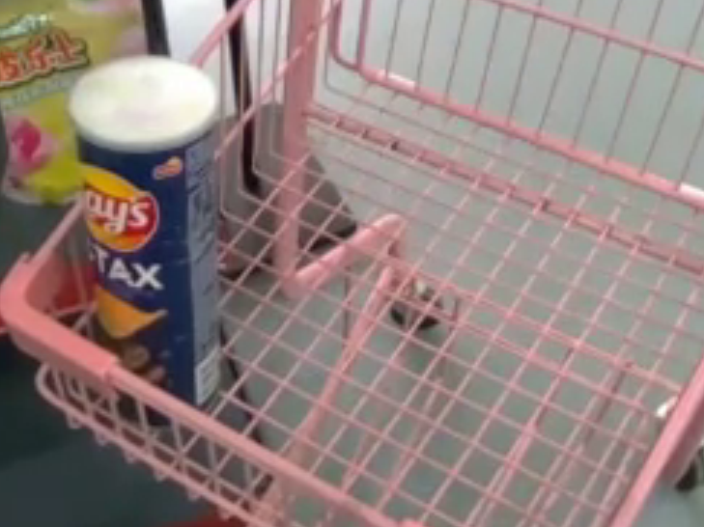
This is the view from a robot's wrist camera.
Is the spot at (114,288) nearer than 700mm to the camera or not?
Yes.
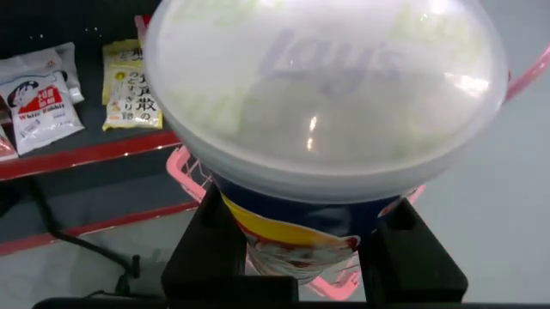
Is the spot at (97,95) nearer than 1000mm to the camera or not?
Yes.
